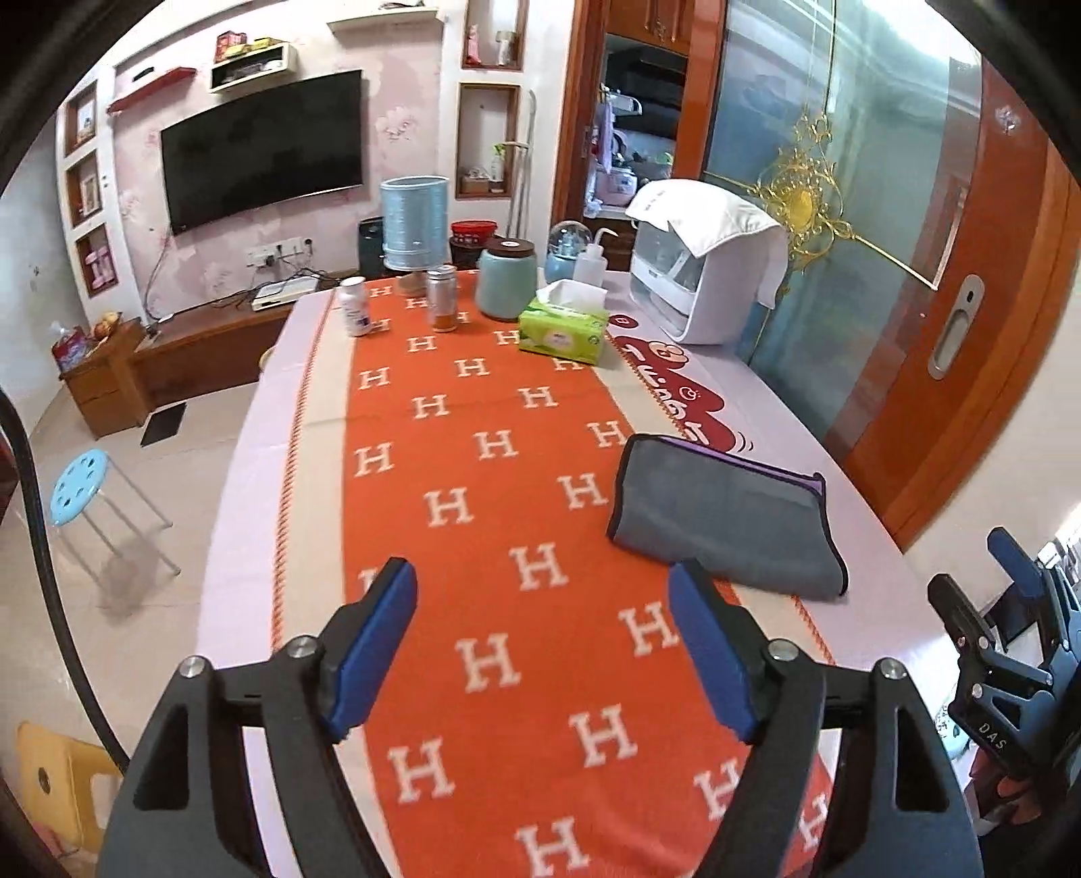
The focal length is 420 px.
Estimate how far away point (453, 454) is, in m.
0.485
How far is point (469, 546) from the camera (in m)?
0.399
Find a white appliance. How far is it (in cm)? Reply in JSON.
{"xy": [287, 291], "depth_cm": 160.9}
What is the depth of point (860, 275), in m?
0.462
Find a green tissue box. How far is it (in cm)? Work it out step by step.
Pixel: (553, 330)
Opposite edges: (520, 322), (603, 339)
Span in pixels = sqrt((603 - 520)^2 + (339 - 322)^2) = 85 px
True span: about 13.2 cm
Distance = focal length * true span / span in pixels = 420 * 13.2 / 85 = 65.2 cm
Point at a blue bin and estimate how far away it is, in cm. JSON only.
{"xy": [414, 202], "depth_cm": 64.1}
